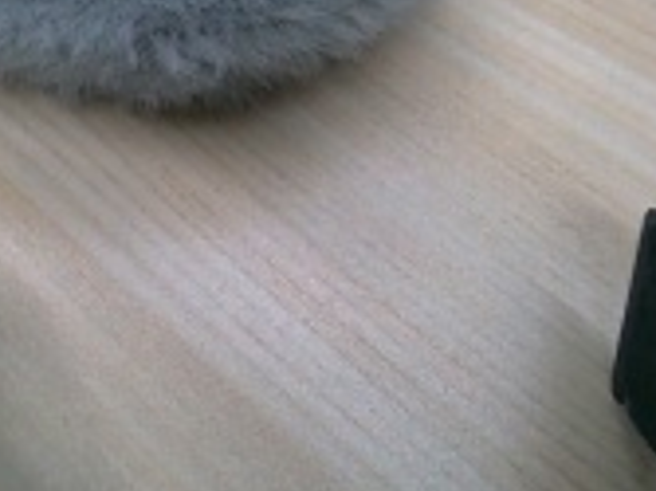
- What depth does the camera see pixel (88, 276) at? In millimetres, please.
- 105 millimeters
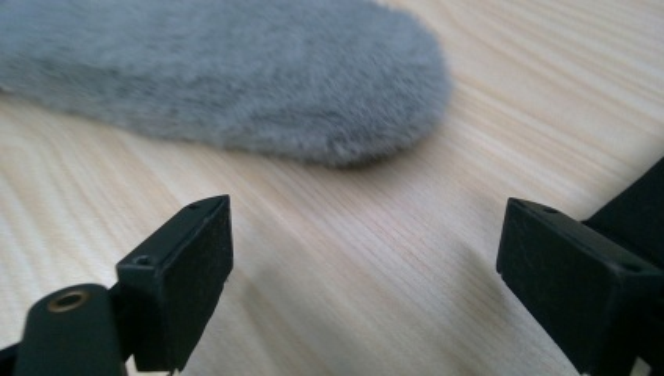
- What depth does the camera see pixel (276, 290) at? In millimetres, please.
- 108 millimeters
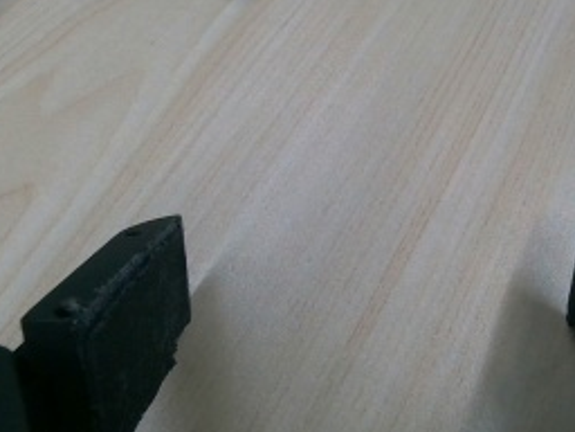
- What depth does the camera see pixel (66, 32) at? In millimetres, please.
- 149 millimeters
